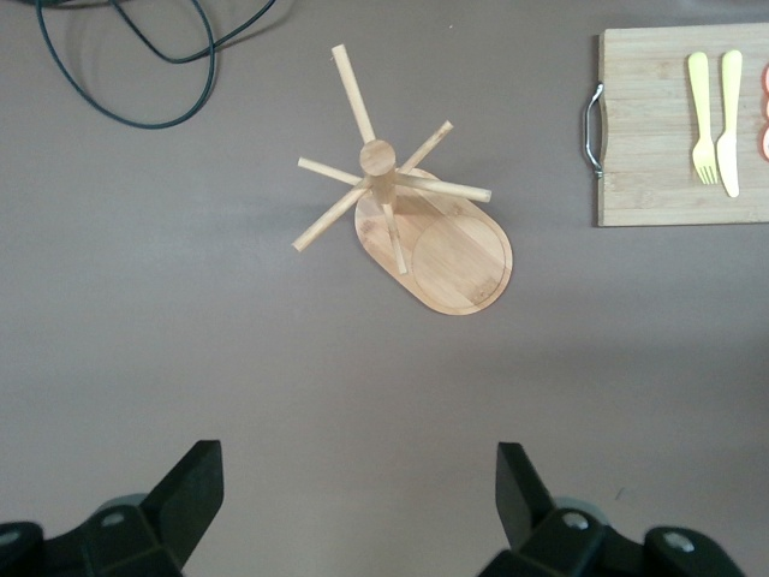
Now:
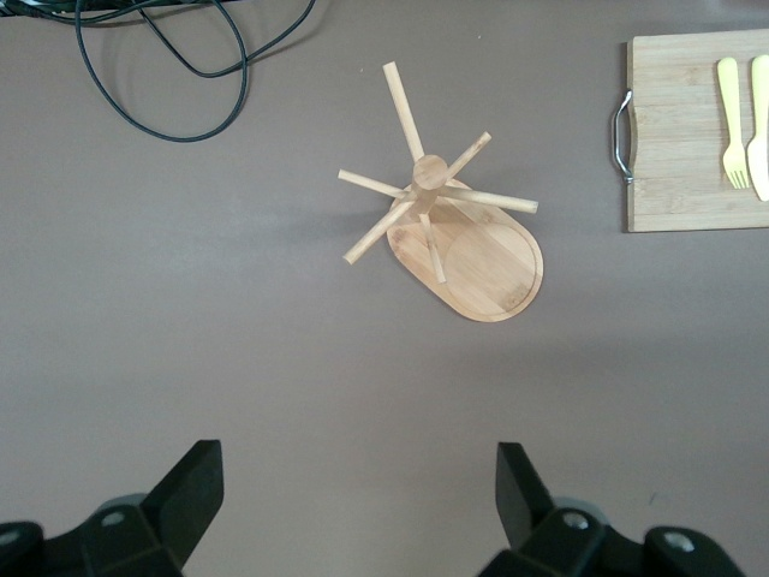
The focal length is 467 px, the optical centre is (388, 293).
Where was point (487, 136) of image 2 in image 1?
[448, 125]
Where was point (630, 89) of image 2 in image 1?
[601, 82]
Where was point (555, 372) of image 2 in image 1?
[524, 366]
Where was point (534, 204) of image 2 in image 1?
[486, 193]
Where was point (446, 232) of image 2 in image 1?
[415, 224]
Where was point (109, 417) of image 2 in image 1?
[73, 408]
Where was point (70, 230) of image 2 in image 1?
[33, 217]
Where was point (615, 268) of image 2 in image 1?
[585, 263]
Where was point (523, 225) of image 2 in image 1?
[492, 218]
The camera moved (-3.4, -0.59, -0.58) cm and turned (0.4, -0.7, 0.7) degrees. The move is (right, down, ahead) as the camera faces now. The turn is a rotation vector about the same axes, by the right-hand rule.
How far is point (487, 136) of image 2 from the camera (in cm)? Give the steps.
Same point in image 1: (448, 125)
Lens distortion: small
Without the rotation = (448, 125) rotated by (-0.4, 0.7, -0.7) degrees = (452, 128)
Disparity in x = 452 - 487 = -35 px
Pixels from centre = 452 - 388 = 64 px
Depth = (focal length * move right - pixels from centre * move ahead) / disparity = (467 * (-3.4) - 64 * (-0.58)) / (-35) = (-1587.8 - (-37.12)) / (-35) = -1550.68 / (-35) = 44.3 cm
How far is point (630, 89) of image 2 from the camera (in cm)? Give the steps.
Same point in image 1: (601, 82)
Lens distortion: small
Without the rotation = (601, 82) rotated by (-0.4, 0.7, -0.7) degrees = (605, 82)
Disparity in x = 605 - 630 = -25 px
Pixels from centre = 605 - 388 = 217 px
Depth = (focal length * move right - pixels from centre * move ahead) / disparity = (467 * (-3.4) - 217 * (-0.58)) / (-25) = (-1587.8 - (-125.86)) / (-25) = -1461.94 / (-25) = 58.5 cm
